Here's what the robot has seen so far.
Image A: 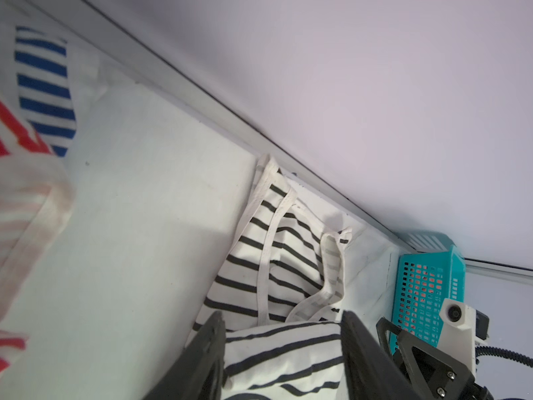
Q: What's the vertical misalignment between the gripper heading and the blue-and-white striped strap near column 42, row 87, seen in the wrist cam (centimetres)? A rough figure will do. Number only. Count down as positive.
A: -8
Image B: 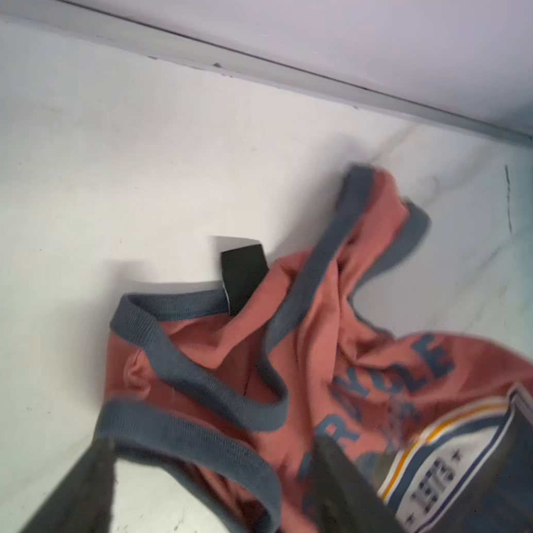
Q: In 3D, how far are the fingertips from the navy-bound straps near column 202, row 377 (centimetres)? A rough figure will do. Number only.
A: 10
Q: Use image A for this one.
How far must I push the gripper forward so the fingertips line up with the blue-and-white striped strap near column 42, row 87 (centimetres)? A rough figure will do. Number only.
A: 6
